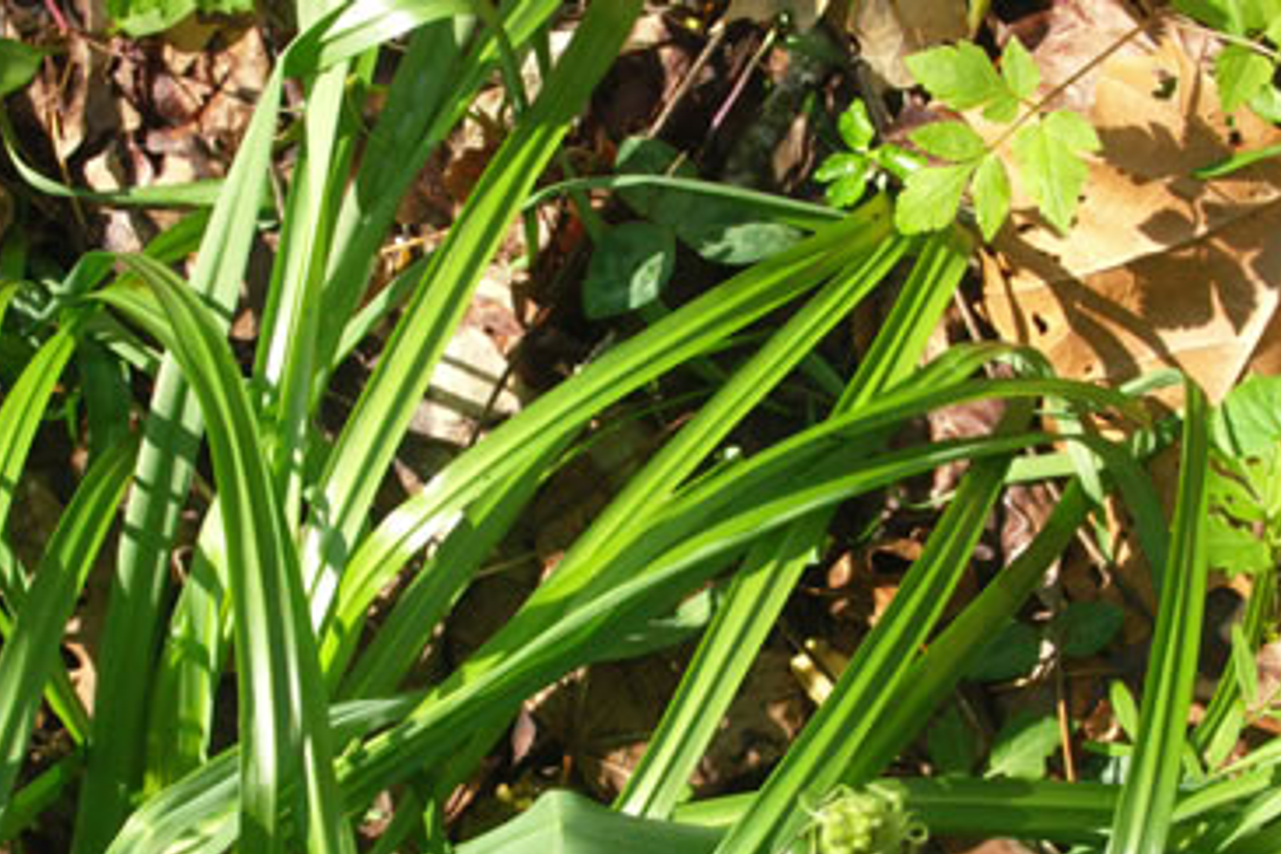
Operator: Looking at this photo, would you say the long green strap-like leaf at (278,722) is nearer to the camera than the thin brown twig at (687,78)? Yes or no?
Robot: Yes
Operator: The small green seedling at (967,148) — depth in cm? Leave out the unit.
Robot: 54.4
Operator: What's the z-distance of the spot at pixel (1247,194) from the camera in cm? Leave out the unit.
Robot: 59.3
